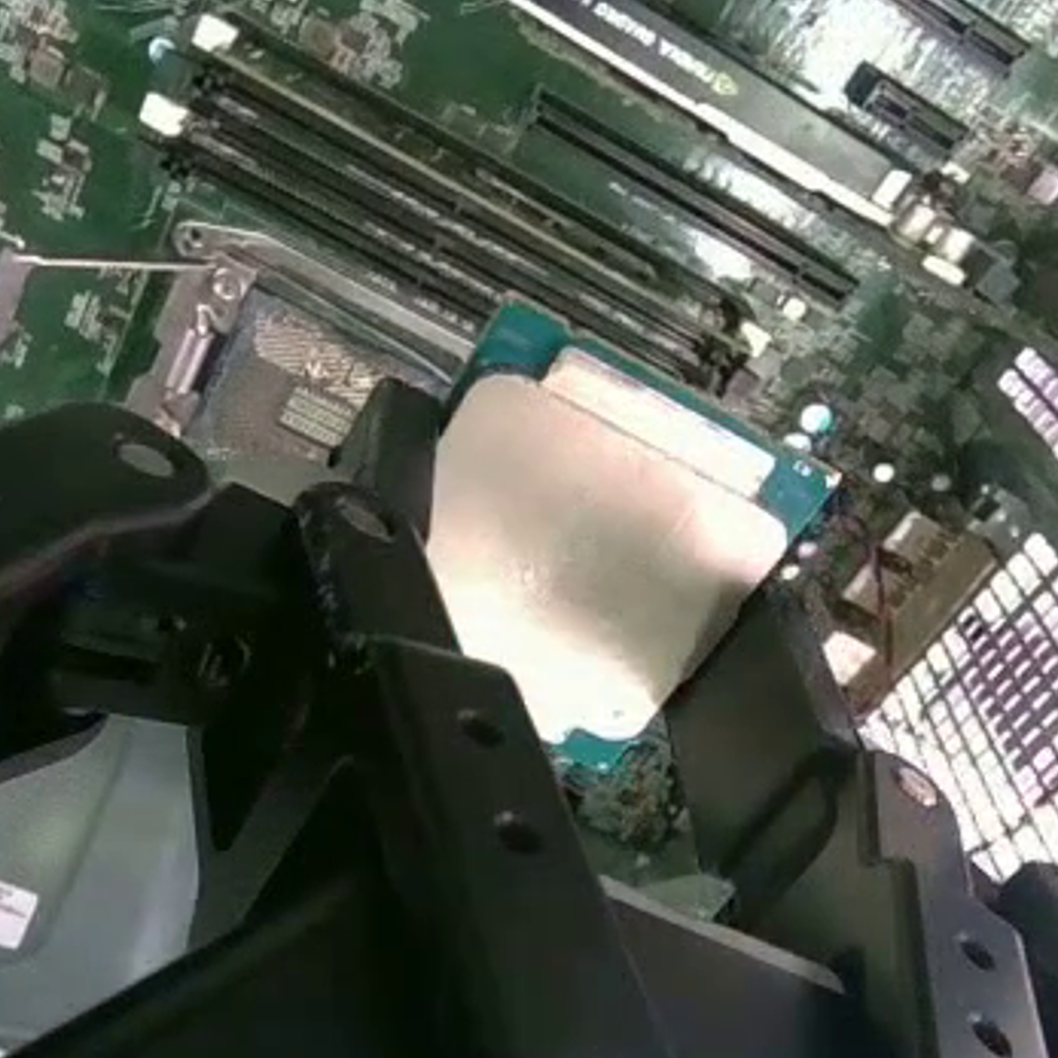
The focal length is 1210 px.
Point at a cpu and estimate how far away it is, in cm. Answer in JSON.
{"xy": [608, 571], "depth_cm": 14.3}
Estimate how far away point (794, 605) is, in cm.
14.6
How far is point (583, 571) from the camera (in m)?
0.14
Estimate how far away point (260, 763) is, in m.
0.10
